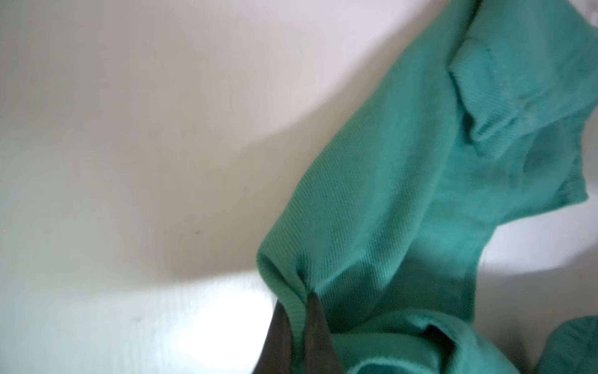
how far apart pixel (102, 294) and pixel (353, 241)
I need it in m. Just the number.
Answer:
0.122
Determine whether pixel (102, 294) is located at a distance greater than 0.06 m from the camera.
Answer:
Yes
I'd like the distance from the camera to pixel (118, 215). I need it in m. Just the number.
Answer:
0.096
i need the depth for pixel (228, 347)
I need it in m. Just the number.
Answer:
0.116
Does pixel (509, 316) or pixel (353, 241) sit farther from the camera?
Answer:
pixel (509, 316)
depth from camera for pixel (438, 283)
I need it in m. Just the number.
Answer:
0.133
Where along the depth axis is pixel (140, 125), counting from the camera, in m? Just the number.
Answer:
0.095
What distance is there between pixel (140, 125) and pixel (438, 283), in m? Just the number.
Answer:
0.186
